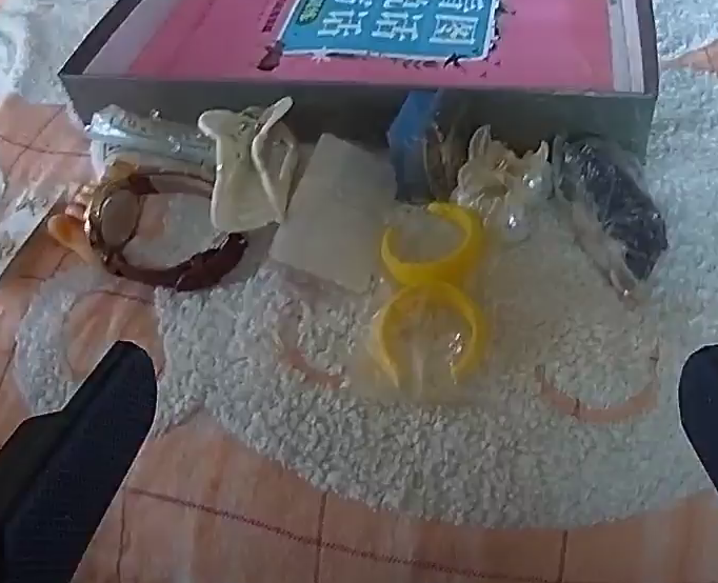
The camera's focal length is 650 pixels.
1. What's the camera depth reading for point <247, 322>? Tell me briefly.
About 246 millimeters.
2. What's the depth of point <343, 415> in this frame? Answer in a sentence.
I'd estimate 217 millimeters.
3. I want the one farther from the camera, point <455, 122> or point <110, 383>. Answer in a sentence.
Point <455, 122> is further away.
